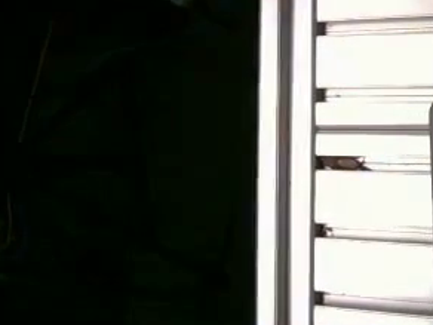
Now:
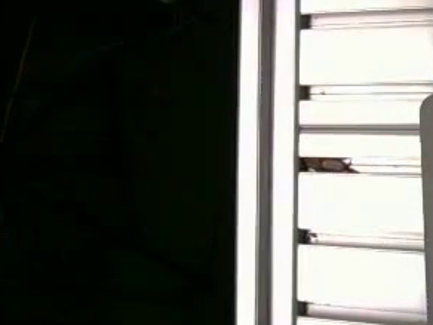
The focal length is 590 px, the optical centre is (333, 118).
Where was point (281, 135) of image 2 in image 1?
[298, 136]
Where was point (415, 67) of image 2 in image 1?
[426, 71]
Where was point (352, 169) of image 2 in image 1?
[365, 167]
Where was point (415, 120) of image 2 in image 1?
[426, 121]
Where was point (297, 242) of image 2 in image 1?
[314, 236]
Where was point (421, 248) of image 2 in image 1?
[431, 241]
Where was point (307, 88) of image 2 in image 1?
[323, 91]
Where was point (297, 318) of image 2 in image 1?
[314, 307]
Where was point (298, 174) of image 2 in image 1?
[315, 172]
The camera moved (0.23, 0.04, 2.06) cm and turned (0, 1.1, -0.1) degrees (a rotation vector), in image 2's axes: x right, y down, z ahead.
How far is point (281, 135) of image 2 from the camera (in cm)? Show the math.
Match in image 1: (298, 136)
Lens distortion: small
Without the rotation = (298, 136) rotated by (0, -1.1, 0.1) degrees = (287, 136)
Disparity in x = 287 - 281 = 6 px, too small to triangulate
Estimated depth: about 31.6 cm
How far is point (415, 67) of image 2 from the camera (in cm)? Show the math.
Match in image 1: (426, 71)
Lens distortion: small
Without the rotation = (426, 71) rotated by (0, -1.1, 0.1) degrees = (415, 71)
Disparity in y = 71 - 67 = 4 px, too small to triangulate
Estimated depth: about 30.4 cm
